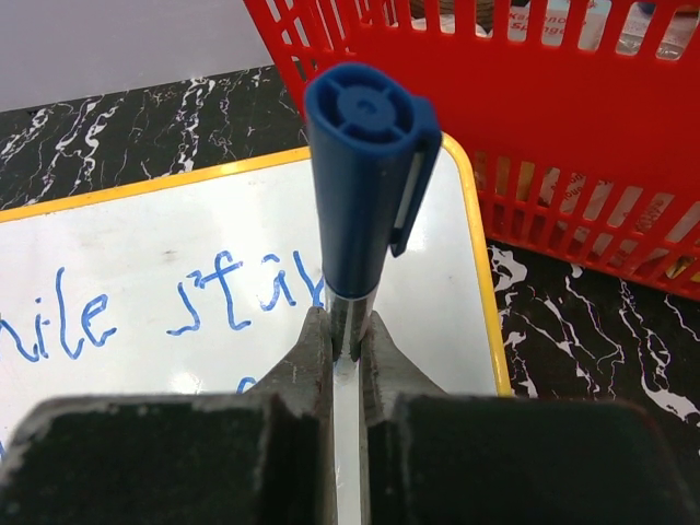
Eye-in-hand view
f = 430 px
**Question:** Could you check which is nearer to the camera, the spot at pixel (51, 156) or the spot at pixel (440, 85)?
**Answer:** The spot at pixel (440, 85)

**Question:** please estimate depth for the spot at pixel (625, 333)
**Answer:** Approx. 30.4 centimetres

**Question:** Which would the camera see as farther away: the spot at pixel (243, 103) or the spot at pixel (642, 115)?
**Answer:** The spot at pixel (243, 103)

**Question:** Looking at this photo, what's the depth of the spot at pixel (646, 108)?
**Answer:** Approx. 19.7 centimetres

